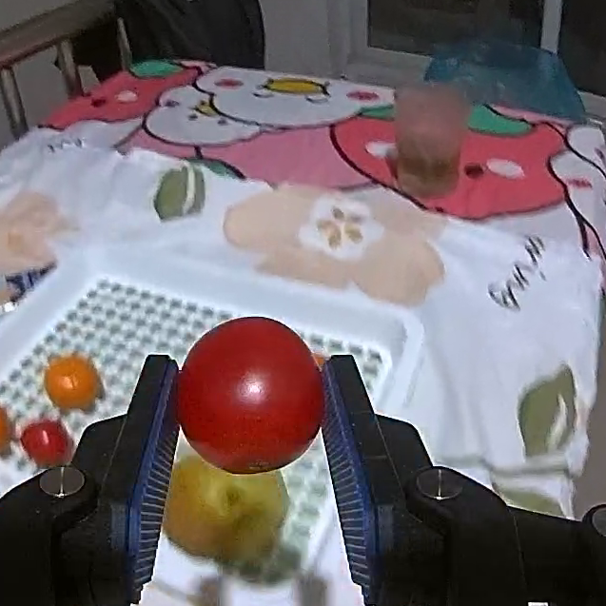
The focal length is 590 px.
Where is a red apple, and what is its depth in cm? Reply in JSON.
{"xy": [250, 392], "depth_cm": 10.7}
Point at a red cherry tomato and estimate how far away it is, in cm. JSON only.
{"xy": [45, 439], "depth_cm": 34.9}
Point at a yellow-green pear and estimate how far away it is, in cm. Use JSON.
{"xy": [230, 503], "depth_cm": 26.5}
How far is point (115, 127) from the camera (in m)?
0.845
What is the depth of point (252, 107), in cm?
86.4
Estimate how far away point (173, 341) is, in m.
0.458
